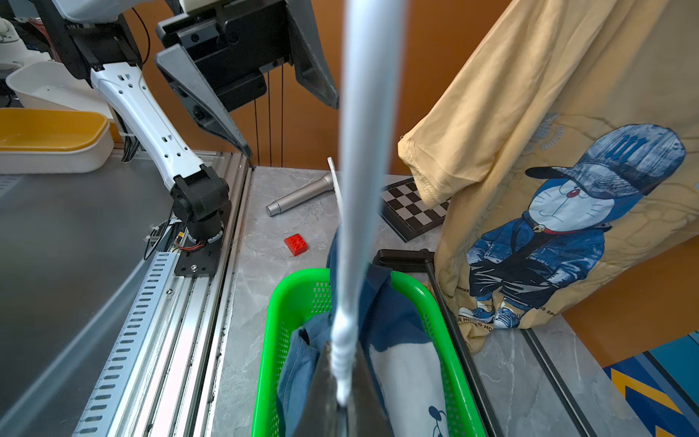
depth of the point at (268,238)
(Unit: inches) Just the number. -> 21.9
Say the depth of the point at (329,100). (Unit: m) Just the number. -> 0.202
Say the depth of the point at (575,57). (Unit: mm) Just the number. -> 214
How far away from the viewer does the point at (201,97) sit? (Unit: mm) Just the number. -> 163
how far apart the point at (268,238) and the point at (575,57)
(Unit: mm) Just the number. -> 537
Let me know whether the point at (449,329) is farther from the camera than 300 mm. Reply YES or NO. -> YES
